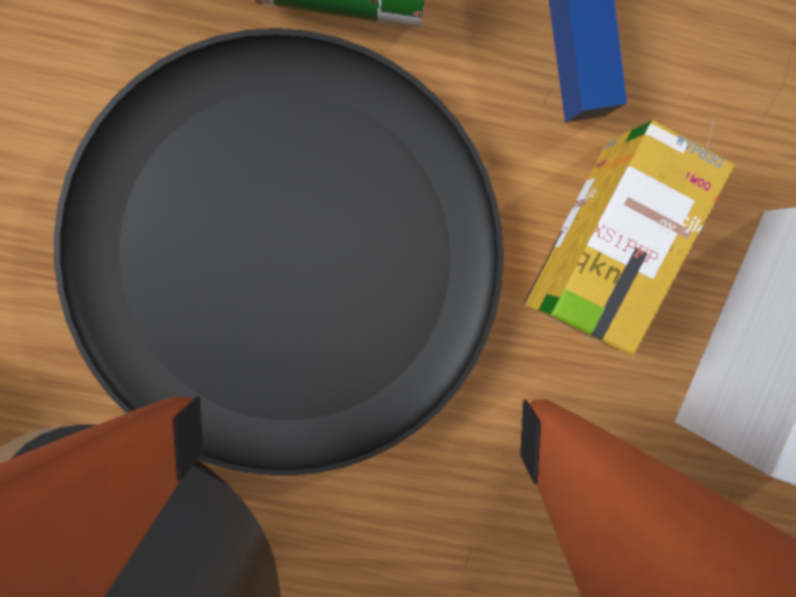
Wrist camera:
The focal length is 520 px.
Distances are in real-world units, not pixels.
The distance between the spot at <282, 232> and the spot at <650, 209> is 111 millimetres.
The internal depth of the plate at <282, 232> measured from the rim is 8 millimetres.
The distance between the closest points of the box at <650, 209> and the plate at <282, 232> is 11 millimetres.
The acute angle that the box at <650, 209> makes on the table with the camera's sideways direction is 63 degrees.
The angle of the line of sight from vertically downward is 6 degrees.
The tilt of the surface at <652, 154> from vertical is 90 degrees.
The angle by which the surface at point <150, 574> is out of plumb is 0 degrees.
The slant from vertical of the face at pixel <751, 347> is 0 degrees.
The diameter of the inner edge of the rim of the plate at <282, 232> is 136 millimetres.
